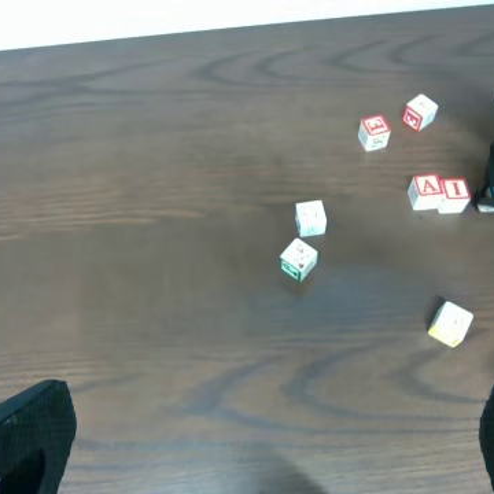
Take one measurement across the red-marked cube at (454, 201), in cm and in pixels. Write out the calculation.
Physical span ≈ 4.0 cm
Edge pixels: (454, 179), (454, 213)
Span in pixels = 213 − 179 = 34 px
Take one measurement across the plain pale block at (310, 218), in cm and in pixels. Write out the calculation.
Physical span ≈ 3.9 cm
Edge pixels: (308, 201), (313, 235)
Span in pixels = √((313 − 308)² + (235 − 201)²) = 34 px
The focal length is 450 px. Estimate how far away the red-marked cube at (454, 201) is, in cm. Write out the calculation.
Depth = focal length × physical span ÷ span in pixels = 450 × 4.0 ÷ 34 = 52.9 cm
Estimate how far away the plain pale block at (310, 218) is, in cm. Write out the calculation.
Depth = focal length × physical span ÷ span in pixels = 450 × 3.9 ÷ 34 = 51.6 cm
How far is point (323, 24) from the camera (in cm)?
70.8
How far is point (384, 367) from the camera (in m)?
0.455
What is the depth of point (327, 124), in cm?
61.0
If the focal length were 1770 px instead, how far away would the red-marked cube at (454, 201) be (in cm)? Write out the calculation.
Depth = focal length × physical span ÷ span in pixels = 1770 × 4.0 ÷ 34 = 208.2 cm
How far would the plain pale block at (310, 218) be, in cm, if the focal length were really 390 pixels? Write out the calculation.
Depth = focal length × physical span ÷ span in pixels = 390 × 3.9 ÷ 34 = 44.7 cm
